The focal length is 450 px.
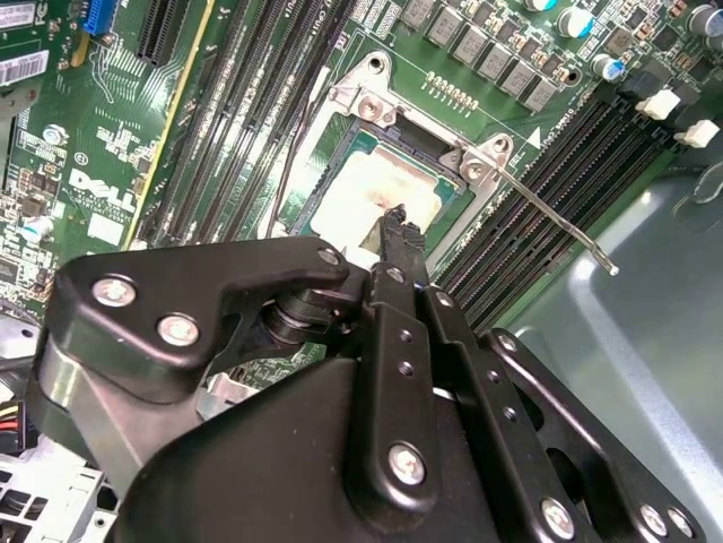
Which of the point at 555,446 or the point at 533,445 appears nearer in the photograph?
the point at 533,445

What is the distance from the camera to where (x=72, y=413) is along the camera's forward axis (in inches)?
2.66

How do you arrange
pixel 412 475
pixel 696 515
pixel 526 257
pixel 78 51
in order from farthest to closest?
1. pixel 526 257
2. pixel 78 51
3. pixel 696 515
4. pixel 412 475

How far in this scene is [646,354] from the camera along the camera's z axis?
0.155 meters

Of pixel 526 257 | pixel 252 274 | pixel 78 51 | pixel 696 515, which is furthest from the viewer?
pixel 526 257

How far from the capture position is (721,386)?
0.429 feet

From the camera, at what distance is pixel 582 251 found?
198mm

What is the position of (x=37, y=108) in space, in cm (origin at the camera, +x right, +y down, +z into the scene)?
(-11.9, -5.9, 16.3)

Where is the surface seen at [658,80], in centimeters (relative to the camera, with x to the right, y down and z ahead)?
(9.5, -6.0, 14.1)

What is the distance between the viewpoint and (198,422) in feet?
0.222

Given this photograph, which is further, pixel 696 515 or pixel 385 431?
pixel 696 515

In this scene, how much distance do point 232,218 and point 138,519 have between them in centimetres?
14.9

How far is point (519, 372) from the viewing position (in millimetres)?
111

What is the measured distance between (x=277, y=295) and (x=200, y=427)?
48mm

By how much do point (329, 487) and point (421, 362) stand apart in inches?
1.31

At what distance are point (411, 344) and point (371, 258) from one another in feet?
0.195

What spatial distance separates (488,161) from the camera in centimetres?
16.9

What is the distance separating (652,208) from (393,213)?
10.8 cm

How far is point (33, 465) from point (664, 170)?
332 mm

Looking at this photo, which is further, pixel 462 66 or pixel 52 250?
pixel 52 250

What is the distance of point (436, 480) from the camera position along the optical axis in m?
0.063

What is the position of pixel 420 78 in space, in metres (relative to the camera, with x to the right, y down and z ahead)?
(0.021, -0.067, 0.157)

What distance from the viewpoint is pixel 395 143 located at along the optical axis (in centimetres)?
16.7
